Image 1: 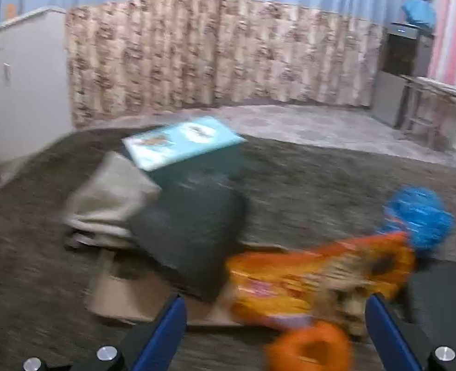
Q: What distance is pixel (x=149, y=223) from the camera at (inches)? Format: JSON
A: {"answer_in": 7}
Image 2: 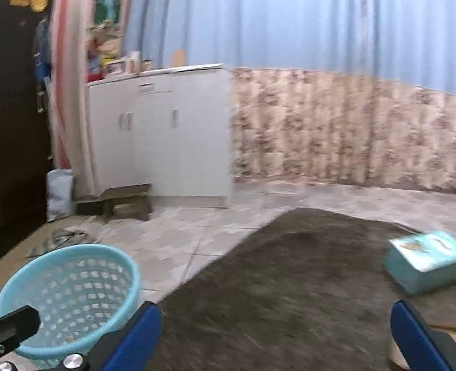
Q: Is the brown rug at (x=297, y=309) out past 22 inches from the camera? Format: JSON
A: {"answer": false}
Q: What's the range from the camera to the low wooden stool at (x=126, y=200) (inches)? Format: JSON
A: {"answer_in": 71}
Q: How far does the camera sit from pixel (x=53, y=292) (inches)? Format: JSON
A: {"answer_in": 16}
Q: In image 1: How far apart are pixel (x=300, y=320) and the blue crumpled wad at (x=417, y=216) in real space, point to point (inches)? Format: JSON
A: {"answer_in": 5}
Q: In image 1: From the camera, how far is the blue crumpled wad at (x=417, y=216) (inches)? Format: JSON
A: {"answer_in": 7}
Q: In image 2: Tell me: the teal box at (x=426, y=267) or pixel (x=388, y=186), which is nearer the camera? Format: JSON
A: {"answer": "teal box at (x=426, y=267)"}
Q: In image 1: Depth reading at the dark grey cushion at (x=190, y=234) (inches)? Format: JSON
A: {"answer_in": 7}
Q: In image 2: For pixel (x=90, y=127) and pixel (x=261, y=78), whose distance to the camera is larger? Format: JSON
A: {"answer": "pixel (x=261, y=78)"}
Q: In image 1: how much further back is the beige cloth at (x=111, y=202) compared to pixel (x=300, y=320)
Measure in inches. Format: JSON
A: {"answer_in": 3}
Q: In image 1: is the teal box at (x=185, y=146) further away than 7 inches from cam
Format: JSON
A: {"answer": true}
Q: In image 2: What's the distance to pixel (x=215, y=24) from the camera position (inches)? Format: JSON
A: {"answer_in": 79}
